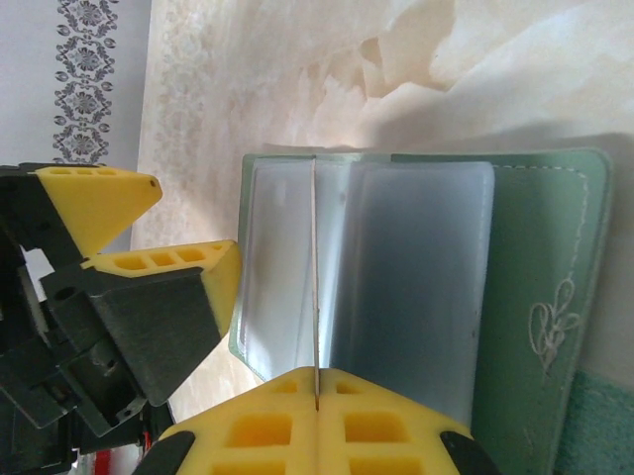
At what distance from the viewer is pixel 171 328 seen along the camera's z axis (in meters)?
0.141

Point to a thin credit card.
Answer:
[315,276]

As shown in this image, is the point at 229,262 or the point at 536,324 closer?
the point at 536,324

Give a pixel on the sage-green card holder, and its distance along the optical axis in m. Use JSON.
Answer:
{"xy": [540, 257], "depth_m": 0.082}

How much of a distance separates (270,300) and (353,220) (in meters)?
0.067

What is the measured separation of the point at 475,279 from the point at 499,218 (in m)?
0.017

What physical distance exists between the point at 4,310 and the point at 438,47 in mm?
176

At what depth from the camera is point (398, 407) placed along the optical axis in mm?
71

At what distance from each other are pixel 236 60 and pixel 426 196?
194mm

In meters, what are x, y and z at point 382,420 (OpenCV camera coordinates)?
(0.012, 0.033, 0.071)

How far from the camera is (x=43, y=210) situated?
20.7cm

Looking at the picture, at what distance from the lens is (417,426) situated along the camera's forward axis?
65mm

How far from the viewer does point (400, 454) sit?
5.8 centimetres

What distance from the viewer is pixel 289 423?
0.069m

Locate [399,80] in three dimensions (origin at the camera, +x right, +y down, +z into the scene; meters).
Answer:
(0.025, -0.050, 0.119)

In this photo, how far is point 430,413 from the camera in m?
0.069

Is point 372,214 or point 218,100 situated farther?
point 218,100

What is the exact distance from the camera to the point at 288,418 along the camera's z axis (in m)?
0.070

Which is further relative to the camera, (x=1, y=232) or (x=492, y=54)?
(x=1, y=232)
